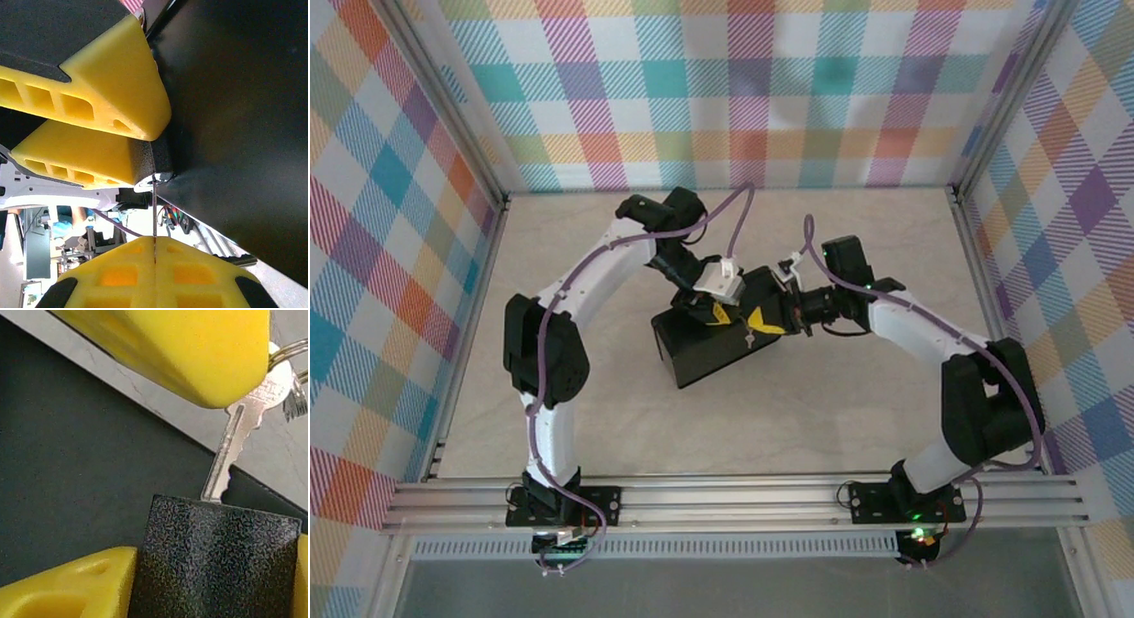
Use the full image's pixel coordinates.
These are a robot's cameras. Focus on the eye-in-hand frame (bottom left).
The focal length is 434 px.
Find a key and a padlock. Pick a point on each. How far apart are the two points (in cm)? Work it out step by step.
Key: at (231, 442), depth ≈ 10.0 cm
Padlock: at (214, 574), depth ≈ 8.2 cm
Offset in the image plane ≈ 2.4 cm
Depth offset = 10.0 - 8.2 = 1.8 cm
Total distance = √(offset in the image plane² + depth offset²) = √(2.4² + 1.8²) = 3.0 cm
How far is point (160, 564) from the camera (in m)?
0.08
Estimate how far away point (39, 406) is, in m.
0.11
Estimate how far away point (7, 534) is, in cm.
10.3
